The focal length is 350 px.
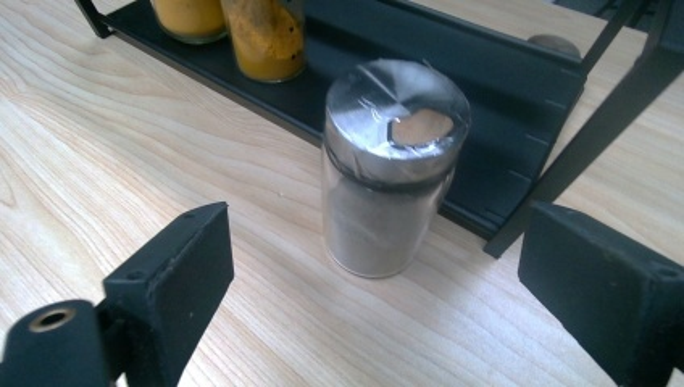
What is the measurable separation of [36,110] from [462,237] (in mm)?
340

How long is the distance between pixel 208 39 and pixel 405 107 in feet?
0.799

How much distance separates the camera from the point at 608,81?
316 mm

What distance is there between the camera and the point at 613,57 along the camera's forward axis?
13.31 inches

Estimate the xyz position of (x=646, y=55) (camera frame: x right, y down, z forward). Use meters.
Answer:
(0.093, -0.042, 0.106)

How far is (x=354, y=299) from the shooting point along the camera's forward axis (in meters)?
0.199

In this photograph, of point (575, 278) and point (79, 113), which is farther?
point (79, 113)

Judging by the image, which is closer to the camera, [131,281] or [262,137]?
[131,281]

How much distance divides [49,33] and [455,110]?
0.408 m

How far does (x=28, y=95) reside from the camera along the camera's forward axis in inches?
11.37

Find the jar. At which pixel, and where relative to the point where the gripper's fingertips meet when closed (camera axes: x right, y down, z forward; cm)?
[387,170], offset (0.8, -1.5, 1.1)

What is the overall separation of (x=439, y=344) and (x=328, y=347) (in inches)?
2.32

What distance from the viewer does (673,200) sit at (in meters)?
0.241

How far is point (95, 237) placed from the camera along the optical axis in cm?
21.6

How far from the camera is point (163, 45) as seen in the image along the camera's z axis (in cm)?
30.8

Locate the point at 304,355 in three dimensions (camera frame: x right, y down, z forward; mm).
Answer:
(-19, 84, 182)

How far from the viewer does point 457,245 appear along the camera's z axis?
218 mm

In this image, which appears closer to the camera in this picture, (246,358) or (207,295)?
(207,295)
